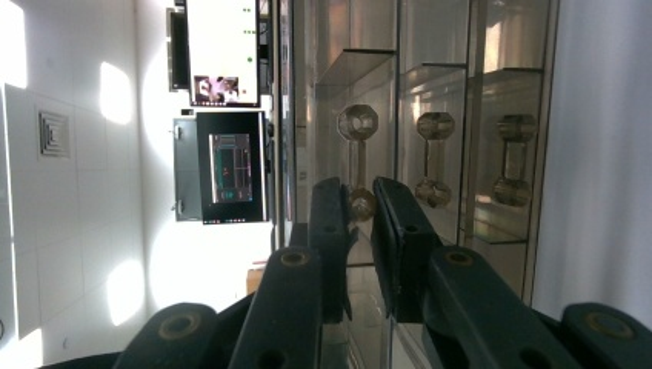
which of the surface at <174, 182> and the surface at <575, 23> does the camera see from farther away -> The surface at <174, 182> sits farther back.
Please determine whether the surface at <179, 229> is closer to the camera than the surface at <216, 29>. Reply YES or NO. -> NO
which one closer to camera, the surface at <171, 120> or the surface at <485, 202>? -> The nearer one is the surface at <485, 202>.
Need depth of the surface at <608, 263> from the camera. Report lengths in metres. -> Estimated at 0.11 meters.
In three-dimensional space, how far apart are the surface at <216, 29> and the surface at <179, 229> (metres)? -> Estimated: 2.43 meters.
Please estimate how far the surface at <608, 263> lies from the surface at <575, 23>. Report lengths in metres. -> Estimated: 0.09 meters.
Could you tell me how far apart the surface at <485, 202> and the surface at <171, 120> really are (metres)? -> Approximately 3.33 meters.
